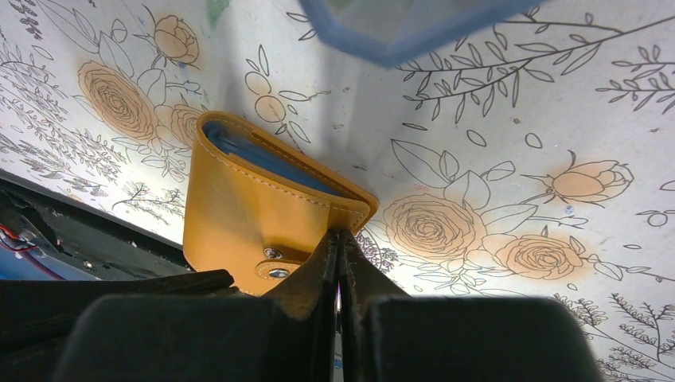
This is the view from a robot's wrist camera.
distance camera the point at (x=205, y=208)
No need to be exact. About 15 centimeters
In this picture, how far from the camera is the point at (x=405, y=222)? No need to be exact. About 14 centimeters
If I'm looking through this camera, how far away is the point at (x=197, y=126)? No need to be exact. About 12 centimeters
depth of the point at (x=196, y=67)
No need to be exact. About 12 centimeters
